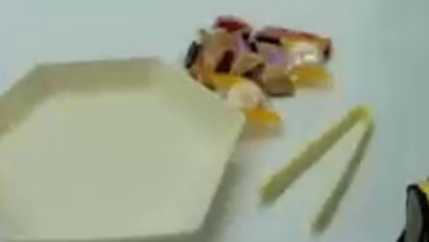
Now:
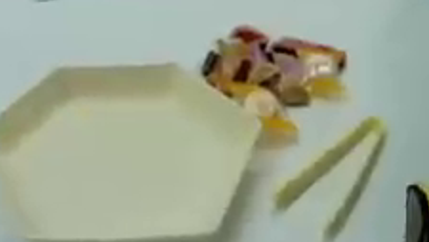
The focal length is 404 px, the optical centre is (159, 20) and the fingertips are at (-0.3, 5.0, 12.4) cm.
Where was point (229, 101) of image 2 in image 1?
[212, 94]
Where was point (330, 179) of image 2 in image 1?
[317, 170]
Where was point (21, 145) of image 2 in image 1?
[1, 145]
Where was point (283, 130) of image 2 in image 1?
[267, 122]
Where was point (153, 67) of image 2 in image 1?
[134, 61]
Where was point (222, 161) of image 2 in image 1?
[205, 155]
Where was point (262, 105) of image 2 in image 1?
[245, 97]
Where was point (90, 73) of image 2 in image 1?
[70, 69]
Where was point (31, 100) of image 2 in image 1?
[11, 98]
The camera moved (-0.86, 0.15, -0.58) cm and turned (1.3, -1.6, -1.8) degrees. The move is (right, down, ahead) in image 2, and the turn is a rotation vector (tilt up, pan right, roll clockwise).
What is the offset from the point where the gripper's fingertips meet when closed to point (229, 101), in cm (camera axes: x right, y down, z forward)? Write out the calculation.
Same point in image 1: (212, 94)
Lens distortion: small
Without the rotation = (212, 94) rotated by (-1.3, 1.6, 1.8) degrees = (221, 106)
Parallax in x = 221 − 229 = -8 px, too small to triangulate
Depth ≈ 33.3 cm
Right of the camera ≈ 5.9 cm
Down from the camera ≈ 6.9 cm
From the fingertips = (right, down, depth) − fingertips = (5.9, 6.9, 33.3) − (-0.3, 5.0, 12.4) = (6.2, 1.9, 20.9) cm
Between the fingers? no
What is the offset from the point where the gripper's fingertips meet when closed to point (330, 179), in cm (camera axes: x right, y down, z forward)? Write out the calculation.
Same point in image 1: (317, 170)
Lens distortion: too large to triangulate
Depth ≈ 28.6 cm
Right of the camera ≈ 13.8 cm
Down from the camera ≈ 12.8 cm
From the fingertips = (right, down, depth) − fingertips = (13.8, 12.8, 28.6) − (-0.3, 5.0, 12.4) = (14.1, 7.8, 16.2) cm
Between the fingers? no
